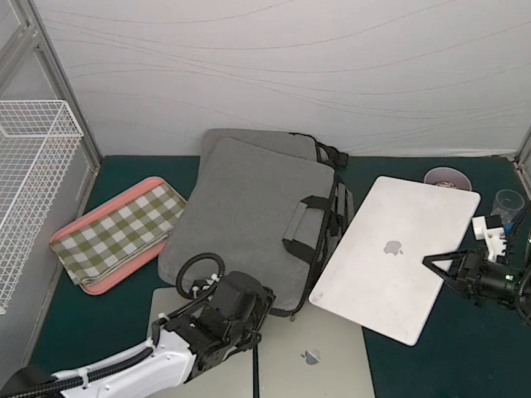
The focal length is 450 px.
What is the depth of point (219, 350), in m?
0.640
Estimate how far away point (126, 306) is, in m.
0.964
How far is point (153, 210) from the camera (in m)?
1.116
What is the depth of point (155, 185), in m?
1.164
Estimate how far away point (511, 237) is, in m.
0.737
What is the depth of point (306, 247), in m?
0.960
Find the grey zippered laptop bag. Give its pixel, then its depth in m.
(306, 145), 1.160 m
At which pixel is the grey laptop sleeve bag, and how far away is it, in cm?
(279, 218), 98.1 cm
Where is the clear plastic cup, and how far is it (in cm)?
(504, 203), 106.8 cm
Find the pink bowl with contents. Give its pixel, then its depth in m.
(453, 177), 1.143 m
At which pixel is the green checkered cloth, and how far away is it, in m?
(93, 250), 1.042 m
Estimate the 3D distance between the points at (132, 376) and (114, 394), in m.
0.032
